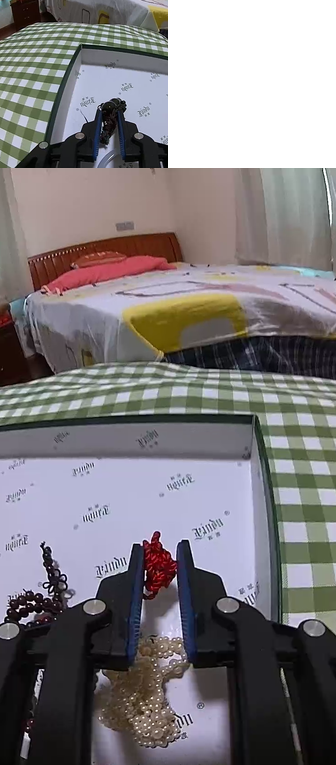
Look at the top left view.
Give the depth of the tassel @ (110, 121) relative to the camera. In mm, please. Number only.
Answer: 113
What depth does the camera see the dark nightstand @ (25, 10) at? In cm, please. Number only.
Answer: 140.6
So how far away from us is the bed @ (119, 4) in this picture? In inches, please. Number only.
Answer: 14.9
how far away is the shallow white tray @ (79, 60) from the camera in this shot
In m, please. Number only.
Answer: 0.176
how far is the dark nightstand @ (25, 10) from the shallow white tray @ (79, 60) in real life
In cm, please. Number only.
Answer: 189.0
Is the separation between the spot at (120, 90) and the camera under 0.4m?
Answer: Yes
